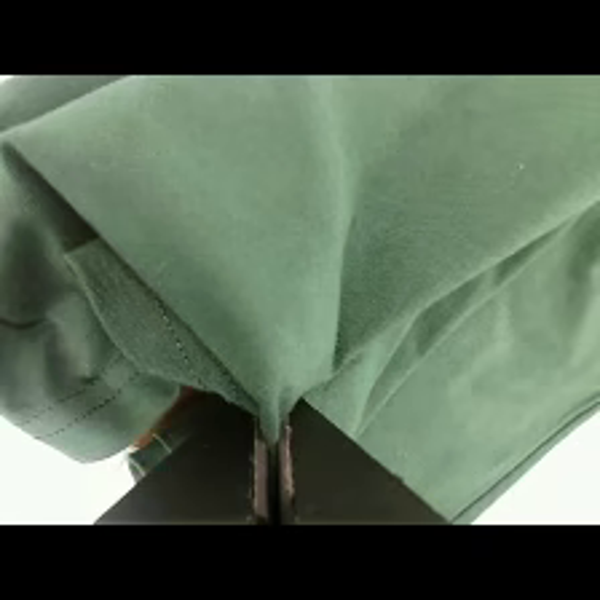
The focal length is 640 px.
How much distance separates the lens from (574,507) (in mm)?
383

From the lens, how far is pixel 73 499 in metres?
0.21

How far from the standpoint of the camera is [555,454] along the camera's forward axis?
35.8 centimetres

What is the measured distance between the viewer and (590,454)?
1.239 ft

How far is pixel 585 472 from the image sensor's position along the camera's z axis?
0.38 metres

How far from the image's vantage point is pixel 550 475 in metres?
0.36

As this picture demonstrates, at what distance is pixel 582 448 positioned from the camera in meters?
0.37
